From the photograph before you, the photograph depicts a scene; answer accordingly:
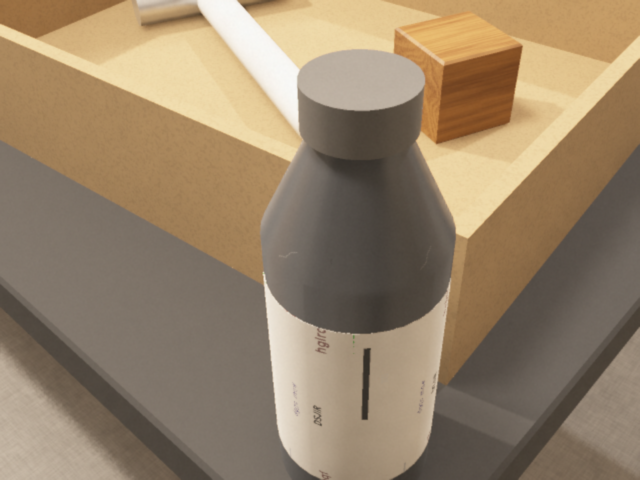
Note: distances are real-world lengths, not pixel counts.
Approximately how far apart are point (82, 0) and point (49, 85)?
0.218 metres

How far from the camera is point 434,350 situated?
209mm

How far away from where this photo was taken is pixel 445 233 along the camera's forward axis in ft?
0.615

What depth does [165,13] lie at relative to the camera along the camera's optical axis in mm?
528

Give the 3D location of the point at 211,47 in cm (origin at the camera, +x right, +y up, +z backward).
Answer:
(-7.6, 13.4, -50.7)

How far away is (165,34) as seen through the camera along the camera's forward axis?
0.524 metres

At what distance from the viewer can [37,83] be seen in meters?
0.361

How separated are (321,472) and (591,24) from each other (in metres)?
0.365

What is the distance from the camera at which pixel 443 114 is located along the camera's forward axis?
395 millimetres

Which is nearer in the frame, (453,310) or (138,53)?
(453,310)

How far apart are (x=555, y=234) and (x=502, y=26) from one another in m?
0.234

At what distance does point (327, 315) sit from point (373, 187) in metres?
0.036

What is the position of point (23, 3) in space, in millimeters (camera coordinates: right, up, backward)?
(-206, 164, -505)

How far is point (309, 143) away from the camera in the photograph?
171 millimetres

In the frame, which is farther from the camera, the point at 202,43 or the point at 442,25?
the point at 202,43

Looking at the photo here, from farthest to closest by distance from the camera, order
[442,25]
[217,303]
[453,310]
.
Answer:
[442,25], [217,303], [453,310]

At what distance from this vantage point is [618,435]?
1.190 meters
